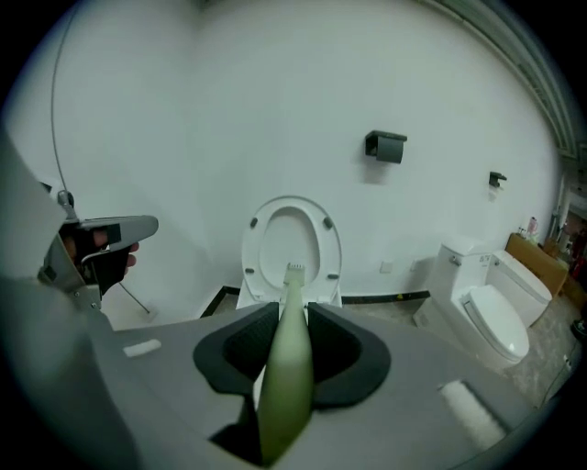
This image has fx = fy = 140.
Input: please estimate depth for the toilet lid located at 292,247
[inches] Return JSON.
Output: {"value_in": 19.9}
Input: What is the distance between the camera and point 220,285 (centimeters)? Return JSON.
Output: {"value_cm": 103.7}
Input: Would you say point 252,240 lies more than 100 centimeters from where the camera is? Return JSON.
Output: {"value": false}
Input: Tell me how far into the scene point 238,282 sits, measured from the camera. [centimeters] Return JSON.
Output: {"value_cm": 101.7}
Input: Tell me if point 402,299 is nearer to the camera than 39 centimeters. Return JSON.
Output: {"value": false}
